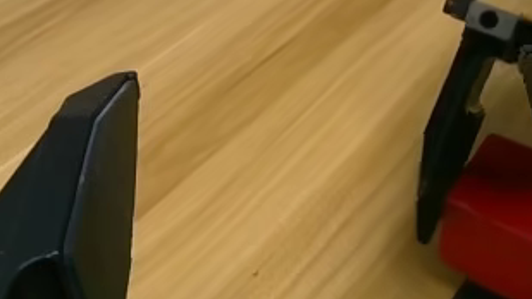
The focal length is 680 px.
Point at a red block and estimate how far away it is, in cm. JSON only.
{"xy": [501, 239], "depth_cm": 24.6}
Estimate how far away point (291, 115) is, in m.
0.382
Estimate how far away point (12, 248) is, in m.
0.078
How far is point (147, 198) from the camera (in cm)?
33.9
